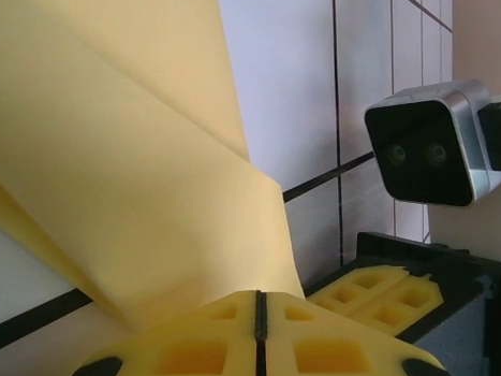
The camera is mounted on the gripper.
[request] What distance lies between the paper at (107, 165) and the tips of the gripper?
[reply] 4.6 cm
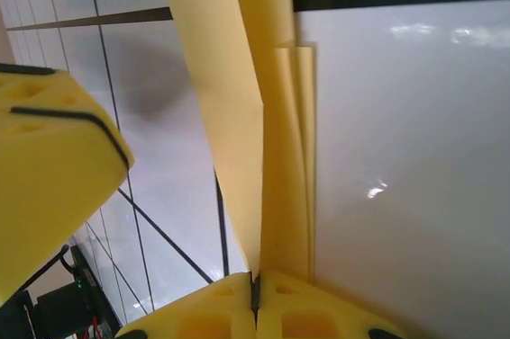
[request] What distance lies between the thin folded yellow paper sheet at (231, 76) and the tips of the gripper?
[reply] 5.6 cm
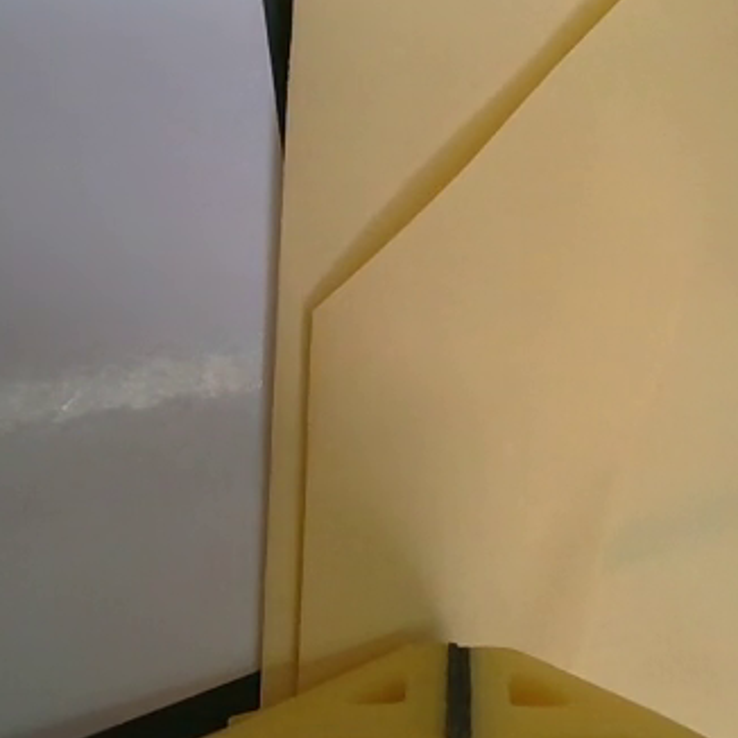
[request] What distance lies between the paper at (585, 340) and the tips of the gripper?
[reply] 4.4 cm
